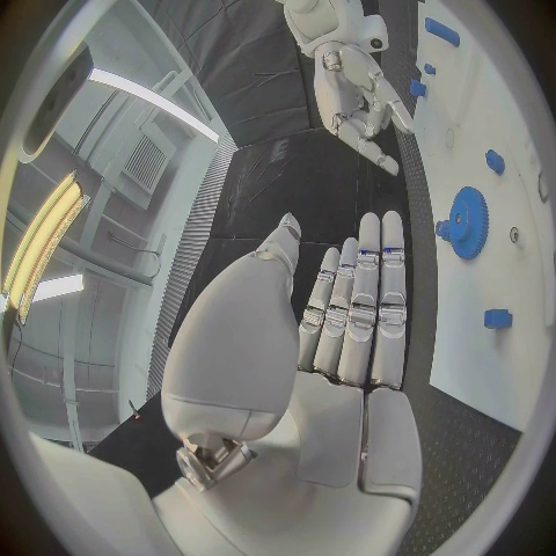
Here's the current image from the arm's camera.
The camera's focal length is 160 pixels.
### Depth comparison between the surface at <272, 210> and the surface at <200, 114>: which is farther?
the surface at <200, 114>

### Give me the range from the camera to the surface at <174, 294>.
around 42.8 inches

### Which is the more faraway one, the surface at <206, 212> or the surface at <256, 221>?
the surface at <206, 212>

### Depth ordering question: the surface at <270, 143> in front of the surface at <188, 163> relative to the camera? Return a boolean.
true

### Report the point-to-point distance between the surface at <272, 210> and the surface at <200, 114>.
around 87.5 inches

